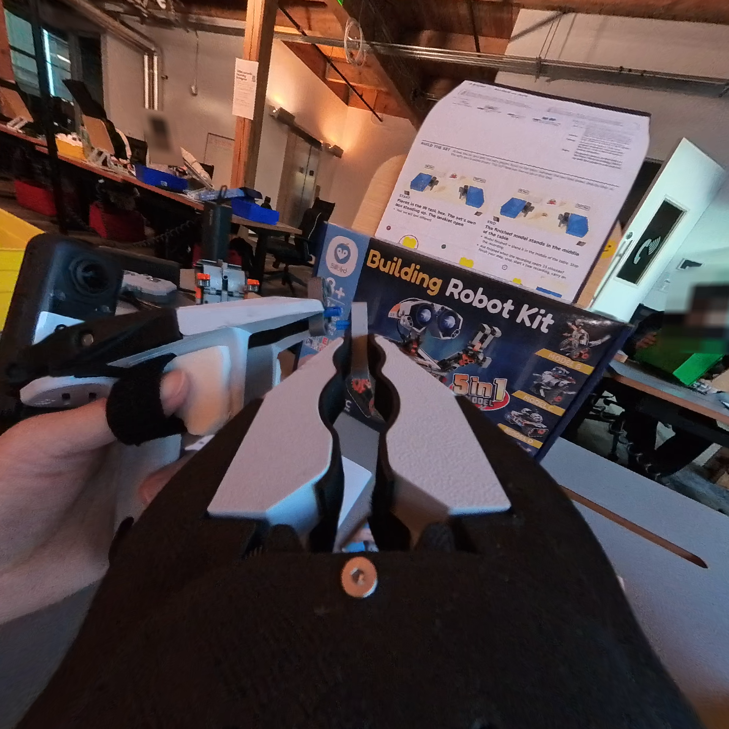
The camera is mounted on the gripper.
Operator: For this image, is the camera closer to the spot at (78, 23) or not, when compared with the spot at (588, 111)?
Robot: no
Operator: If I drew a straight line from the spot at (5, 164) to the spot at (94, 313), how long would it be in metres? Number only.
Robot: 5.93
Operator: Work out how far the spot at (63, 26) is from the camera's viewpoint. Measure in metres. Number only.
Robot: 4.73
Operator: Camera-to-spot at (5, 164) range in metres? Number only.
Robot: 3.69
